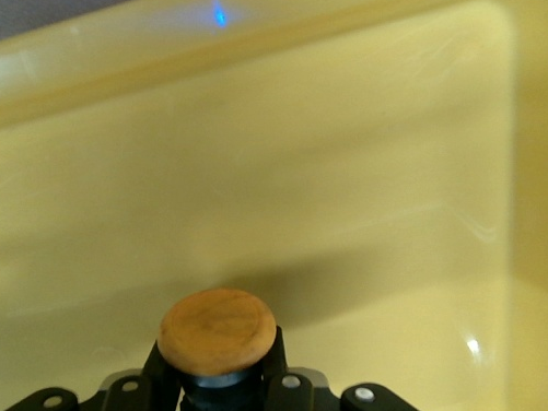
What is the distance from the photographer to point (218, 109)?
5.37 inches

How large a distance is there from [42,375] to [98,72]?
0.486 ft

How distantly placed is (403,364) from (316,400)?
96 millimetres

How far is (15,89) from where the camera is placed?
0.110m

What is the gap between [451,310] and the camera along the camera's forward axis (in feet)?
0.604

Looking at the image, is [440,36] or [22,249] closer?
[440,36]

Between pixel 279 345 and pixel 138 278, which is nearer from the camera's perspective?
pixel 279 345

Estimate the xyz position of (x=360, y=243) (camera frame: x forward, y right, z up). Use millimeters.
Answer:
(165, 33, -14)

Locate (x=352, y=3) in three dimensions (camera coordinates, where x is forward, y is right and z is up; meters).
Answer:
(0.111, 0.021, 0.053)

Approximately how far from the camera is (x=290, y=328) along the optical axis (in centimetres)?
18.3

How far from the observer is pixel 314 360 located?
193 mm

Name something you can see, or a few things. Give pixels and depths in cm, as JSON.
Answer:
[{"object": "yellow-orange cap", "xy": [219, 330], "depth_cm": 13.3}, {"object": "yellow tray", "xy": [356, 183], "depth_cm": 15.3}]

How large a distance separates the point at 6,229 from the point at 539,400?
23.2 cm

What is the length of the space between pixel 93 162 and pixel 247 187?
54 mm

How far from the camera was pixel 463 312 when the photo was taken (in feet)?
0.607

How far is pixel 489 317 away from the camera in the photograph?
18.7cm

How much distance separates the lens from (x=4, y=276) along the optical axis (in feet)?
0.529

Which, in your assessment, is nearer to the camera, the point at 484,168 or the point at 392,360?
the point at 484,168
